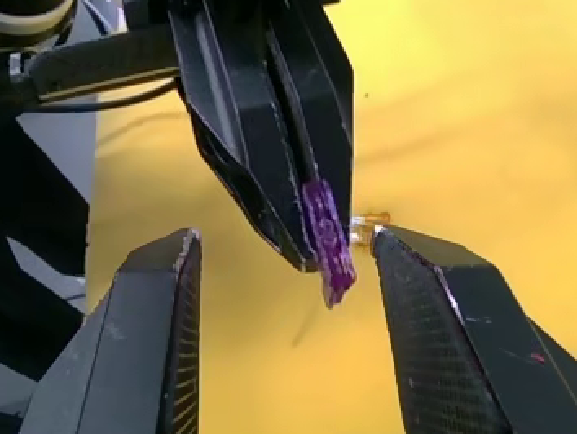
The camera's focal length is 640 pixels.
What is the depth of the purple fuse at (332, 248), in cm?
11.0
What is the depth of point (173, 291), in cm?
7.4
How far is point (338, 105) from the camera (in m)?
0.12
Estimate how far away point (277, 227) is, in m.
0.11
